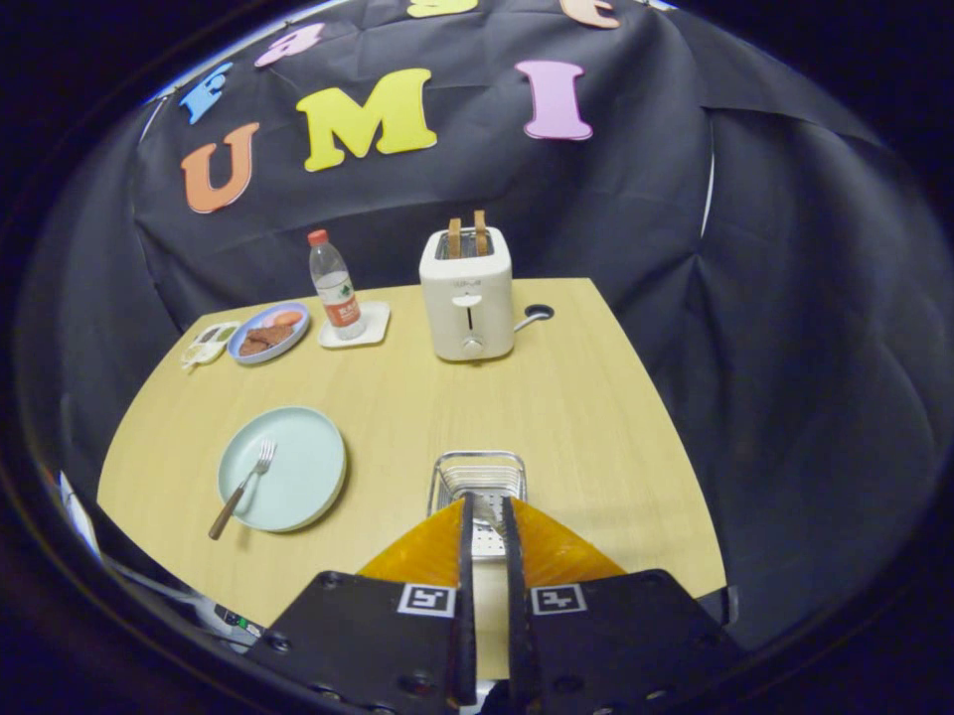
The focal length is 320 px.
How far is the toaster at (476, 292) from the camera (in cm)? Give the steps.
Physical span ~ 11.7 cm
Edges: (423, 299), (511, 288)
Span in pixels = sqrt((511 - 423)**2 + (299 - 288)**2) = 89 px
Distance from the camera = focal length * physical span / span in pixels = 320 * 11.7 / 89 = 42.1 cm
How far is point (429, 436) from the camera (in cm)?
38.3
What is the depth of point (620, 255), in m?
0.767
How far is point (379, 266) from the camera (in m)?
0.778
